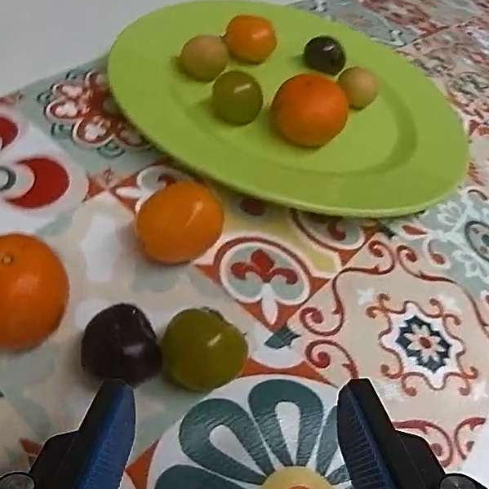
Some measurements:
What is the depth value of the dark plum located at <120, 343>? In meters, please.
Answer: roughly 0.154 meters
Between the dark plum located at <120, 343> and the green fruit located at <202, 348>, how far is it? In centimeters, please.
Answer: roughly 2.6 centimeters
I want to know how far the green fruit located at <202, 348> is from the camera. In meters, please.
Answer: roughly 0.159 meters
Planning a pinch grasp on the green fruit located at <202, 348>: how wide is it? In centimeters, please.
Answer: roughly 2.9 centimeters
